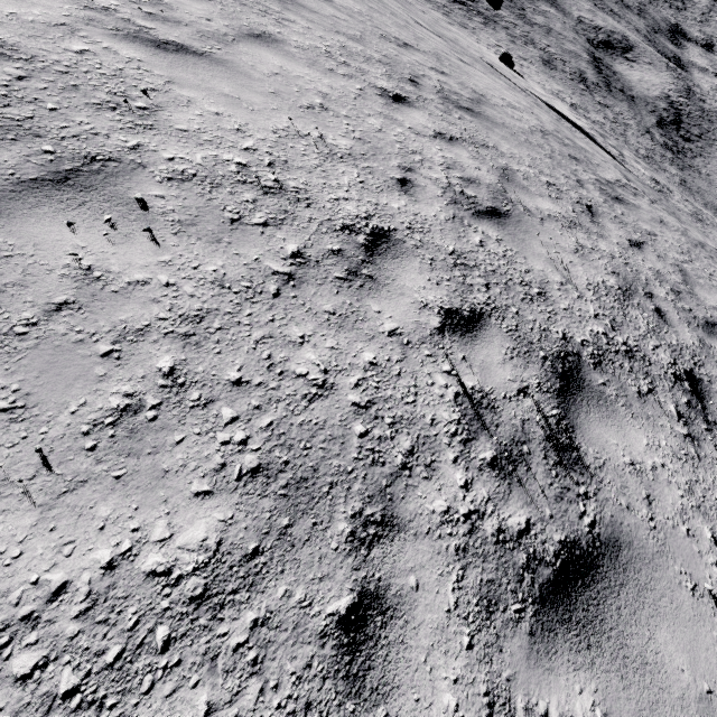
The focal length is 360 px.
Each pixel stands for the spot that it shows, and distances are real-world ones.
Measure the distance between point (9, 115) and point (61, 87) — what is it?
0.55 m

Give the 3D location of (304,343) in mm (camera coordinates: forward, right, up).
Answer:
(2314, -351, 98)

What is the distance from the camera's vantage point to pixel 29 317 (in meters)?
1.75

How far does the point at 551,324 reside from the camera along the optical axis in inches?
145

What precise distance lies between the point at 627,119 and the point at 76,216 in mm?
64421

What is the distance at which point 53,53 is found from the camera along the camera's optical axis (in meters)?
2.94

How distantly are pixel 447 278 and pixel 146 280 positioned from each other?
246 cm

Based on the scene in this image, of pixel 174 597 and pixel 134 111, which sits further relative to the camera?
pixel 134 111

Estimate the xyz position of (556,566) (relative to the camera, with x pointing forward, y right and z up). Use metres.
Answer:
(2.14, 1.18, -1.24)

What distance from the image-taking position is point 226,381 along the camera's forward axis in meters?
1.97

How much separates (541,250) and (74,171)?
4.83 metres

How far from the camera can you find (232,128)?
10.8ft

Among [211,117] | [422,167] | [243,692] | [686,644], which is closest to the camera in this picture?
[243,692]

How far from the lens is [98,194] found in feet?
7.61

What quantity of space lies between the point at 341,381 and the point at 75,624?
156 cm

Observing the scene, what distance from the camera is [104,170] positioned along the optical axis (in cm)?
245

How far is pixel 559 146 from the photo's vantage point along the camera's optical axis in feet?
30.8

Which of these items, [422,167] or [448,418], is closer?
[448,418]

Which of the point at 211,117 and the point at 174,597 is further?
the point at 211,117

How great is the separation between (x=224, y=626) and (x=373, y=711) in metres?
0.69

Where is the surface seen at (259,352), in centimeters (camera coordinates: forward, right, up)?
(215, -59, 4)

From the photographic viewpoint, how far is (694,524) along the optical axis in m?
2.82

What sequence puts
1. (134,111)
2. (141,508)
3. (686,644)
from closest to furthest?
(141,508) < (686,644) < (134,111)
